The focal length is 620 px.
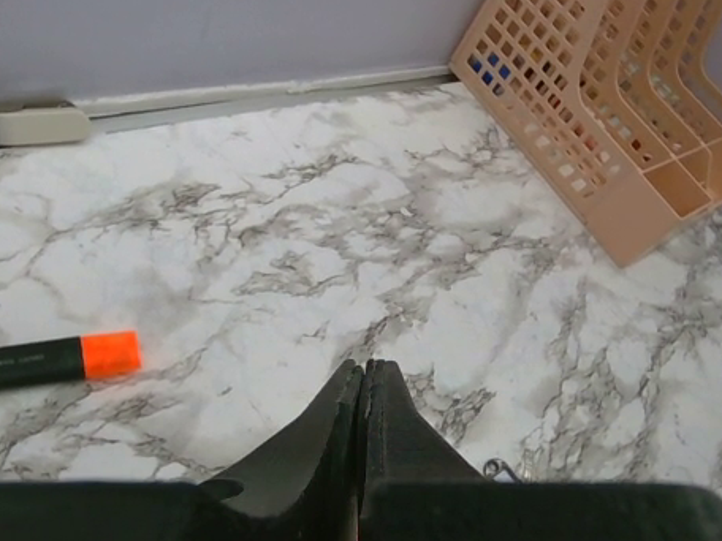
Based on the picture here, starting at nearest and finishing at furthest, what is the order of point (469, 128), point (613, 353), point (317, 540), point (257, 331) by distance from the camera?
1. point (317, 540)
2. point (257, 331)
3. point (613, 353)
4. point (469, 128)

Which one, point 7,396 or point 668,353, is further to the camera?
point 668,353

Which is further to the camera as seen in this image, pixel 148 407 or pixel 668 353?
pixel 668 353

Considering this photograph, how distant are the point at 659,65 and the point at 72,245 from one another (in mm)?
724

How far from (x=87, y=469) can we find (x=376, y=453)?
1.050 ft

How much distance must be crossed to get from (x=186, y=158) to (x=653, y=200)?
44.0 centimetres

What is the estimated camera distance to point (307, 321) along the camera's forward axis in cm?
46.7

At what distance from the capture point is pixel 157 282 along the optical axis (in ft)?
1.438

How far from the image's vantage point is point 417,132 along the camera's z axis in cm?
65.0

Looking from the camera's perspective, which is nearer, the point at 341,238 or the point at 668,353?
the point at 341,238

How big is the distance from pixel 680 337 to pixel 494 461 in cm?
30.1

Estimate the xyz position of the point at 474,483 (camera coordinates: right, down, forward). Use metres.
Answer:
(0.006, 0.012, 0.034)

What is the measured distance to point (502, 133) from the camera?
71.3 cm

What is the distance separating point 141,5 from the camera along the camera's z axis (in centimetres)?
47.1

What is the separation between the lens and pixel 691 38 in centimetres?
81.1

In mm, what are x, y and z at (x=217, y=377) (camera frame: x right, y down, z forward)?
(-95, 71, 415)

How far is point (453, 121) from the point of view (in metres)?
0.688

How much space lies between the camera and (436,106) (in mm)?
692

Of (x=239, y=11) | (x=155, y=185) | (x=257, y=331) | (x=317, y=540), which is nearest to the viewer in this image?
(x=317, y=540)

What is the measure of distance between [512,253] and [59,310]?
15.53 inches

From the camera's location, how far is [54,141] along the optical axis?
1.539ft

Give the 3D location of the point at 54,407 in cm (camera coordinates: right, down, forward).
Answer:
(-17.8, 8.0, 36.6)

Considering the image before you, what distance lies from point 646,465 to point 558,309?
6.26 inches
